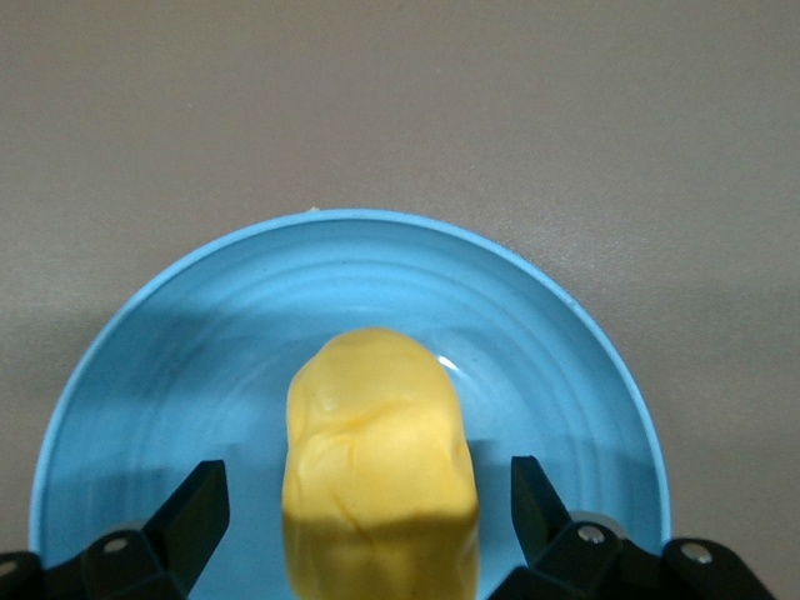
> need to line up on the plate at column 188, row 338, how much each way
left by 6.0 cm and up by 4.8 cm
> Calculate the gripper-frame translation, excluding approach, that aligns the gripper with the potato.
right by 0.5 cm and up by 2.7 cm
